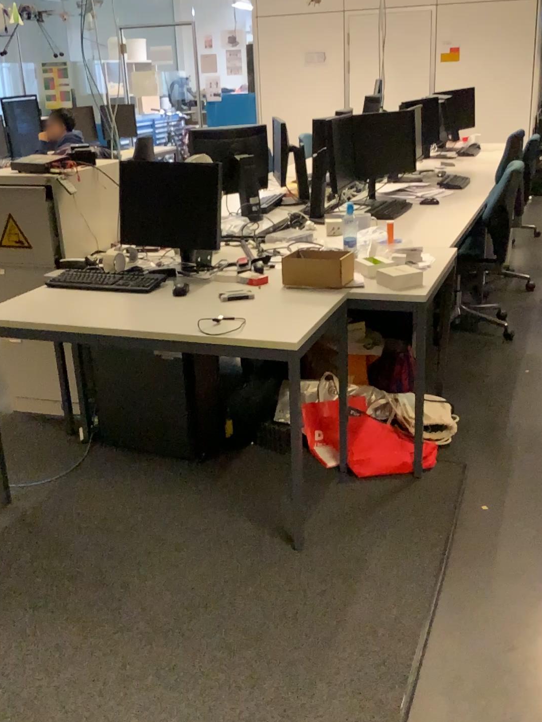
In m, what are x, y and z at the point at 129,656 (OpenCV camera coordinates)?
(-0.38, 0.80, 2.18)

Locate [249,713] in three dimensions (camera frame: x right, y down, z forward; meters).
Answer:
(-0.05, 0.86, 1.97)

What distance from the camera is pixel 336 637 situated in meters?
2.21

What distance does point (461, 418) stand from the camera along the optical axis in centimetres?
355

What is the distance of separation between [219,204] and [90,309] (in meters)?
1.57

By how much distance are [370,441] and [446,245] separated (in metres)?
1.02

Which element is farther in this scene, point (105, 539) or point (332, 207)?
point (332, 207)

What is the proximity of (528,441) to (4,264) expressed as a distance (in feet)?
7.75

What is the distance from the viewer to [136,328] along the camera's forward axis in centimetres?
259

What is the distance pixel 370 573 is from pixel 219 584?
47cm

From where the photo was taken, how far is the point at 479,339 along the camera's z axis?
453 centimetres

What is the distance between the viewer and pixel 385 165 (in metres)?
4.67

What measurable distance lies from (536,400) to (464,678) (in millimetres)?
1925

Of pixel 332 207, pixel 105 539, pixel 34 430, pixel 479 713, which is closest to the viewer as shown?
pixel 479 713

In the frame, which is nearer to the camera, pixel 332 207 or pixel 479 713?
pixel 479 713

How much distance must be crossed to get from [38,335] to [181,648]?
1136 mm

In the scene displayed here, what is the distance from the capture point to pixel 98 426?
3.49 metres

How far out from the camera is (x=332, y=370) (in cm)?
306

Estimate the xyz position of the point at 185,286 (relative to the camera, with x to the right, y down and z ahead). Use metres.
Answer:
(-0.32, -0.28, 2.99)

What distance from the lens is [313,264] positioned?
3.03 m

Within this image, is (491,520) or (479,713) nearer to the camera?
(479,713)

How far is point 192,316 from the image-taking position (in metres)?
2.67

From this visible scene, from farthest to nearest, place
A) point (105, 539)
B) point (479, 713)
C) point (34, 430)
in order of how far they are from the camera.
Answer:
point (34, 430), point (105, 539), point (479, 713)
